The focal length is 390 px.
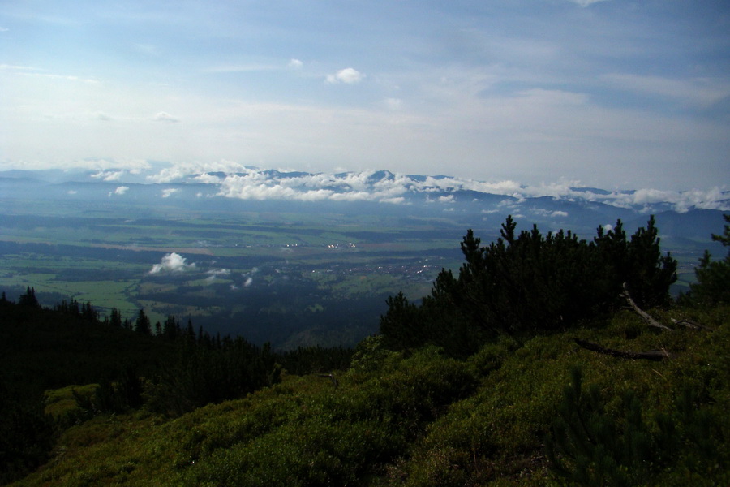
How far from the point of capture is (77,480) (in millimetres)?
9086

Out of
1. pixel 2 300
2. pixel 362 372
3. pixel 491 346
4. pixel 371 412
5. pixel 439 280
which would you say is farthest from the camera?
pixel 2 300

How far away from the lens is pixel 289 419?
9195mm

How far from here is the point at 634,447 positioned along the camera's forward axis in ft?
13.6

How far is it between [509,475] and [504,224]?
12797 millimetres

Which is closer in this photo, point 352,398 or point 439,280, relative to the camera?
point 352,398

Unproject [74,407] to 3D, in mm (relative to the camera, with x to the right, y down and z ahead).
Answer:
(-15890, 8976, 21578)

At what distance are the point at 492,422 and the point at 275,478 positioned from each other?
4.11 meters

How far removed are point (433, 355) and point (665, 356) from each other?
288 inches

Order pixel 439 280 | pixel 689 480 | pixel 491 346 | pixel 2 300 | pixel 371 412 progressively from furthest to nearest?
pixel 2 300, pixel 439 280, pixel 491 346, pixel 371 412, pixel 689 480

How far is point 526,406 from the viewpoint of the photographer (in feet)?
25.6

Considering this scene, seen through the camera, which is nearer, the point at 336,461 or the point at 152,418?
the point at 336,461

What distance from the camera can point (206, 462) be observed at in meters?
7.66

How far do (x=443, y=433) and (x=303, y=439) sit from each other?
2746mm

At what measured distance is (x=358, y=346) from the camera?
23.5 m

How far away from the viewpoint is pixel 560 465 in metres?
5.01

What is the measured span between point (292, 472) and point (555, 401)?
16.8ft

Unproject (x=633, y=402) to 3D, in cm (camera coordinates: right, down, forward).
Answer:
(309, 184, 456)

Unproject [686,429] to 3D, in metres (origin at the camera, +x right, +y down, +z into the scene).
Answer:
(3.43, 1.99, 4.21)

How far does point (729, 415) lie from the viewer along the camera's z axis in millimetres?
4539

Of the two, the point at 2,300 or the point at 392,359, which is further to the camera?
the point at 2,300

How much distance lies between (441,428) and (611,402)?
3.12m

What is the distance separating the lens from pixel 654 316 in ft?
39.9
